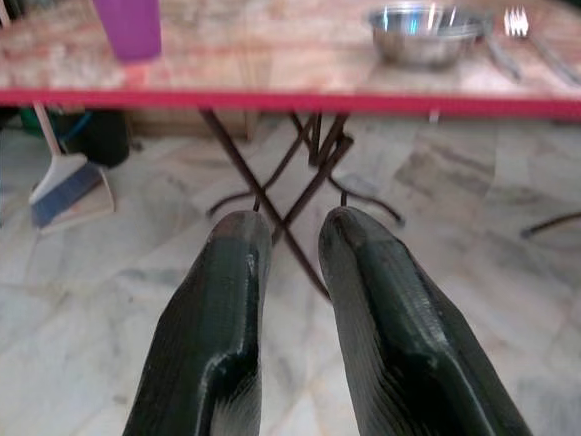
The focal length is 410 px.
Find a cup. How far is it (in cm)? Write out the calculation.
Position in the image: (124, 16)
Edge pixels: (101, 20), (159, 16)
Apparent size = √((159 − 101)² + (20 − 16)²) = 58 px
Real size ≈ 6.4 cm
Depth = focal length × real size ÷ apparent size = 410 × 6.4 ÷ 58 = 45.2 cm
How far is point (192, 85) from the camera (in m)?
0.42
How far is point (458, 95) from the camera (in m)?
0.37
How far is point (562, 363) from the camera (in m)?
0.91
